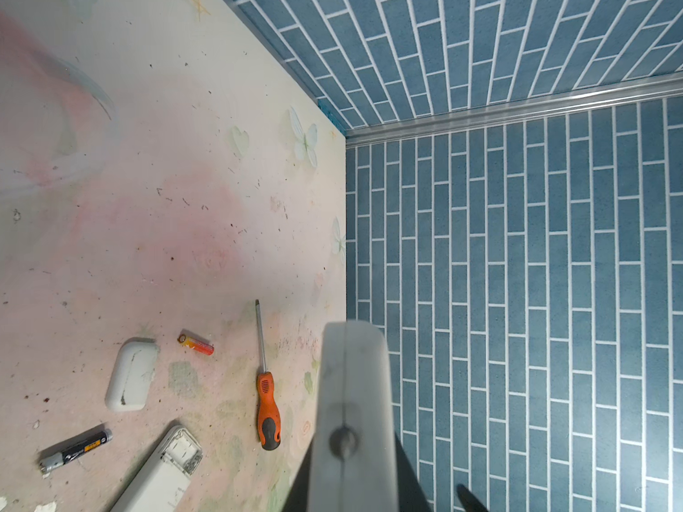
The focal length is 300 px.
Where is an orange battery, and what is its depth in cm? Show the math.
Pixel: (195, 343)
Endpoints: (179, 337), (213, 352)
Span in the image = sqrt((213 - 179)^2 + (352 - 337)^2) = 37 px
Real span ≈ 4.1 cm
Depth = focal length * real span / span in the image = 300 * 4.1 / 37 = 33.2 cm
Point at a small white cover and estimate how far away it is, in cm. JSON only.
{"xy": [131, 374], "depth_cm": 26.3}
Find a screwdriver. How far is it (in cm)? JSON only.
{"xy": [266, 393], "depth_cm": 43.2}
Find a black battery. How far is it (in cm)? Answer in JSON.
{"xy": [75, 449], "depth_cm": 22.6}
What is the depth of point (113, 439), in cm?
25.8
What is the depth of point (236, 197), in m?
0.400
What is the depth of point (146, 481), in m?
0.271
